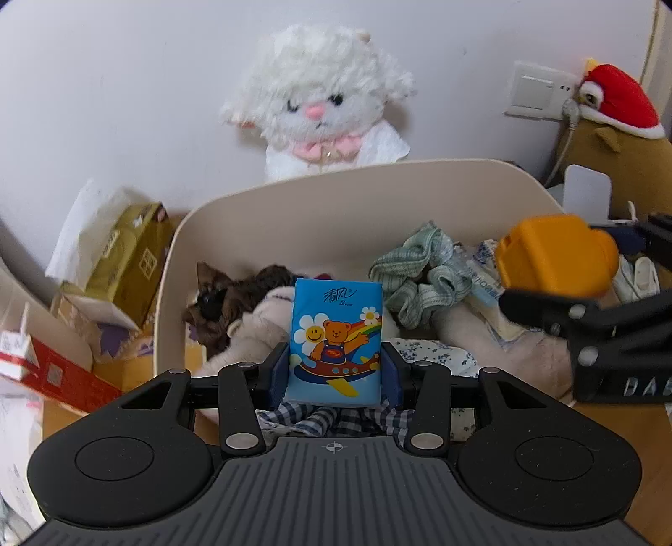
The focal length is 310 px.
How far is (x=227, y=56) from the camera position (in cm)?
24.9

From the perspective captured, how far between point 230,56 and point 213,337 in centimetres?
27.2

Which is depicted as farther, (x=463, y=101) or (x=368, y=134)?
(x=463, y=101)

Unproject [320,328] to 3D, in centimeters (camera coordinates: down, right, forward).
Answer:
(2.5, -0.7, 14.6)

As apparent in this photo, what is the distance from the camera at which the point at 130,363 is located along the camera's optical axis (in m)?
0.27

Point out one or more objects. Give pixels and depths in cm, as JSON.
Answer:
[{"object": "blue tissue pack", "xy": [334, 336], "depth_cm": 14.4}]

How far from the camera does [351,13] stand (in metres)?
0.24

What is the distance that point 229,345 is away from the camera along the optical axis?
0.18 meters

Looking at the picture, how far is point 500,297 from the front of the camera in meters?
0.14

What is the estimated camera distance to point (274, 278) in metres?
0.27

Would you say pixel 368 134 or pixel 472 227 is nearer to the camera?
pixel 368 134

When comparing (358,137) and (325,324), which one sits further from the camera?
(358,137)

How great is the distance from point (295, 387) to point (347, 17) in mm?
335

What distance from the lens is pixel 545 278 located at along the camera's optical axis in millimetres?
121

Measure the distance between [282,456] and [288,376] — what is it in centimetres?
8.3

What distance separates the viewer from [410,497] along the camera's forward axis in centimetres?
4.4

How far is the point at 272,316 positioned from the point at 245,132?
0.813ft

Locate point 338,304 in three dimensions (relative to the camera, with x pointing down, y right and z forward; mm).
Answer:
(14, 2, 151)
